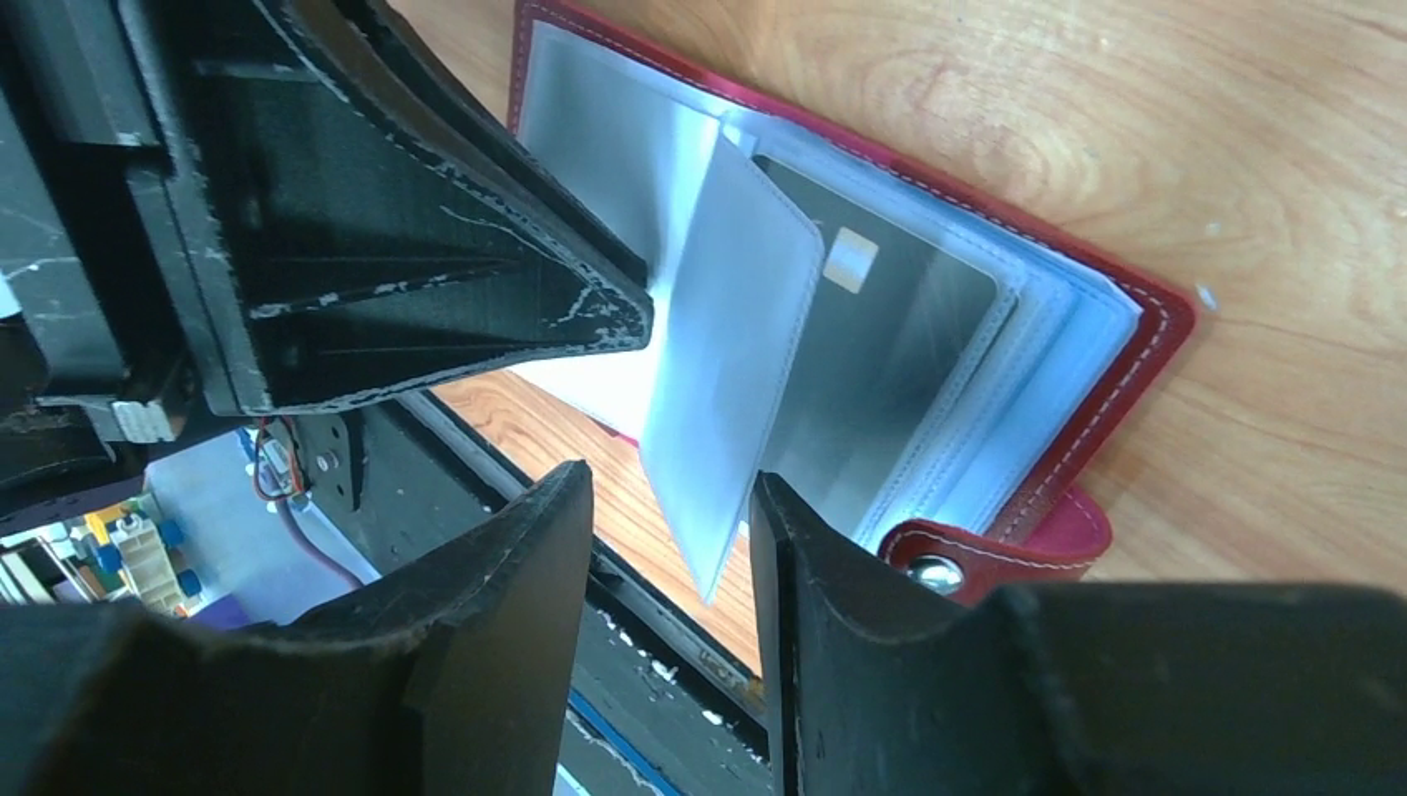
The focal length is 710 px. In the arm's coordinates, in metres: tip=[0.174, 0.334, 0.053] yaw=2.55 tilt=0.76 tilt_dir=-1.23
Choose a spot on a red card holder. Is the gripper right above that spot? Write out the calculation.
Red card holder: pixel (1052, 546)
Where the gripper would land: (691, 463)
Error right in the image ~ 0.069 m
Error up in the image ~ -0.004 m
Image right, in the arm's axes = (cos(yaw), sin(yaw)) = (cos(2.55), sin(2.55)) = (-0.830, 0.558)
Image up, in the arm's axes = (-sin(yaw), cos(yaw)) = (-0.558, -0.830)
Move = error right * image right + error up * image up = 0.069 * (-0.830, 0.558) + (-0.004) * (-0.558, -0.830) = (-0.055, 0.042) m
Goal = tip + move = (0.174, 0.334) + (-0.055, 0.042) = (0.119, 0.376) m
Distance to move = sqrt((-0.055)**2 + 0.042**2) = 0.069 m
Lined up (within 0.02 m)? 0.069 >= 0.02, so no
